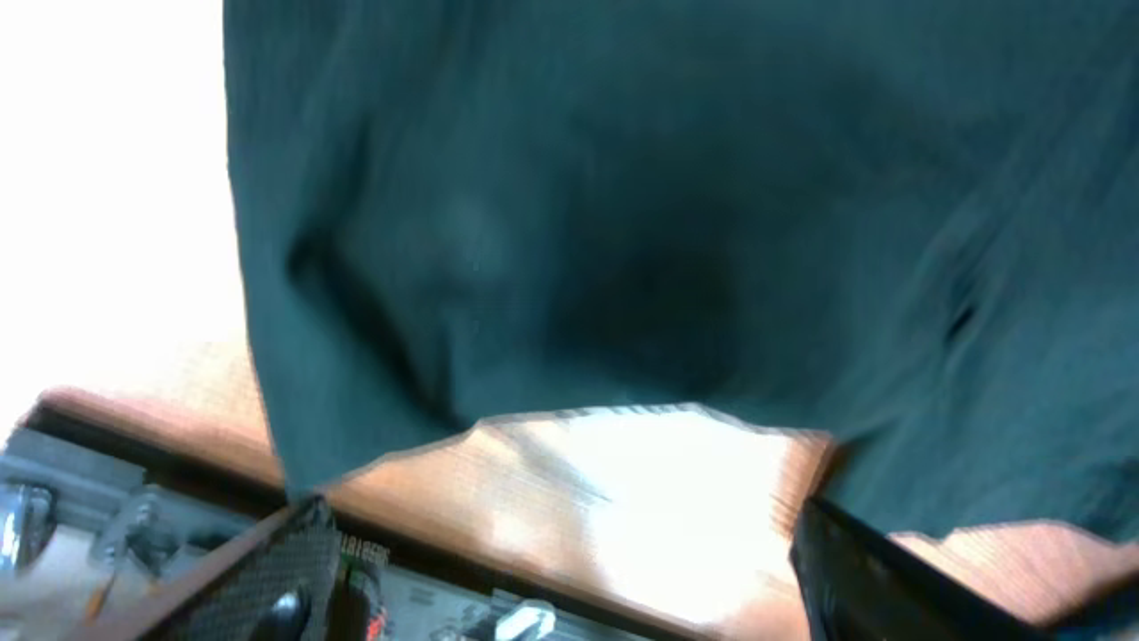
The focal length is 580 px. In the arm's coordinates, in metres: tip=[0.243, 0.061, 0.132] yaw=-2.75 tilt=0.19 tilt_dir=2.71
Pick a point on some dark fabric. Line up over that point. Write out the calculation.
Dark fabric: pixel (766, 207)
Going straight down, the gripper lands at: (517, 190)
Gap right in the picture ≈ 0.102 m
Gap up in the picture ≈ -0.013 m
Picture right, in the arm's axes = (cos(yaw), sin(yaw)) = (cos(-2.75), sin(-2.75)) = (-0.924, -0.382)
Picture up, in the arm's axes = (-sin(yaw), cos(yaw)) = (0.382, -0.924)
Move = gap right · picture right + gap up · picture up = 0.102 · (-0.924, -0.382) + (-0.013) · (0.382, -0.924) = (-0.099, -0.027) m
Goal = tip + move = (0.243, 0.061) + (-0.099, -0.027) = (0.144, 0.034) m
Length of the move = √((-0.099)² + (-0.027)²) = 0.103 m
Lined up already (within 0.02 m)? 0.103 ≥ 0.02, so no
